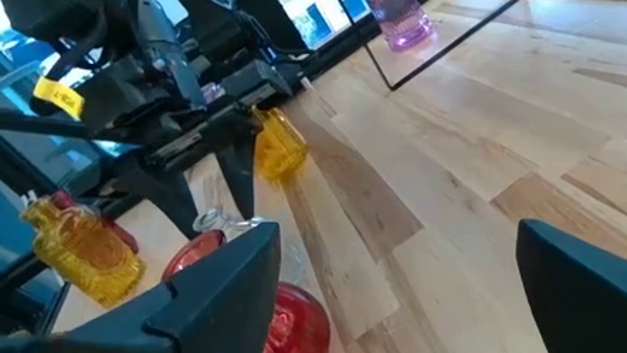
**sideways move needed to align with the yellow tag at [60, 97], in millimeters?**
Left 205 mm.

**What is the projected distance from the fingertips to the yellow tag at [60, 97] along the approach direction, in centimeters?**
19.6 cm.

